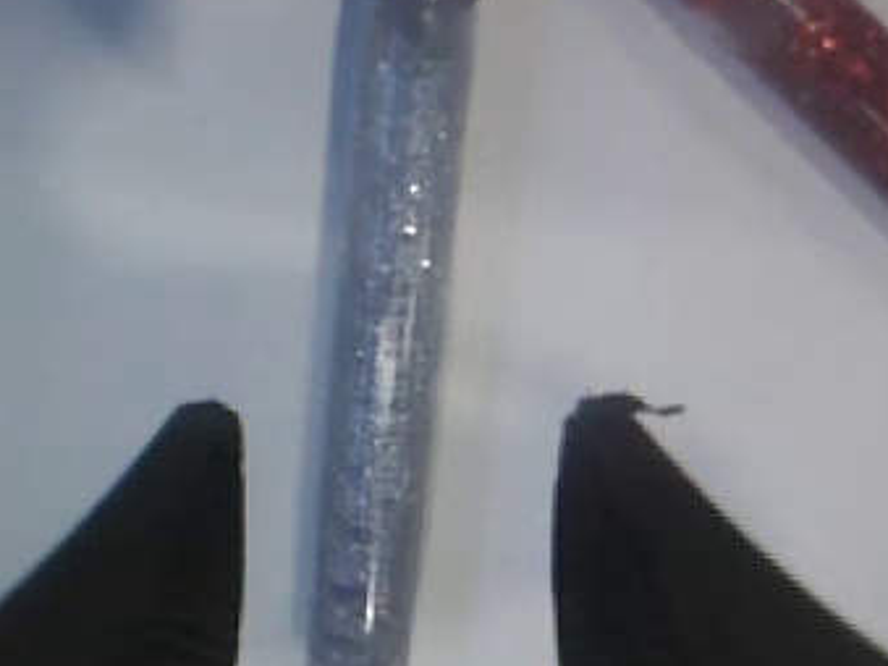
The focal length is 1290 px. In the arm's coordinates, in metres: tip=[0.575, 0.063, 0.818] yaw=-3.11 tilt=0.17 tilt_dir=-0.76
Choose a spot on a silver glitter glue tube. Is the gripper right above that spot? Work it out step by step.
Silver glitter glue tube: at (399, 224)
Spot straight below the gripper: (438, 312)
Gap right in the picture ≈ -0.005 m
Gap up in the picture ≈ 0.012 m
Picture right, in the arm's axes = (cos(yaw), sin(yaw)) = (cos(-3.11), sin(-3.11)) = (-1.000, -0.032)
Picture up, in the arm's axes = (-sin(yaw), cos(yaw)) = (0.032, -1.000)
Move = gap right · picture right + gap up · picture up = -0.005 · (-1.000, -0.032) + 0.012 · (0.032, -1.000) = (0.005, -0.012) m
Target = tip + move = (0.575, 0.063) + (0.005, -0.012) = (0.580, 0.051) m
Distance to move = √(0.005² + (-0.012)²) = 0.013 m
Lined up (within 0.02 m)? 0.013 < 0.02, so yes
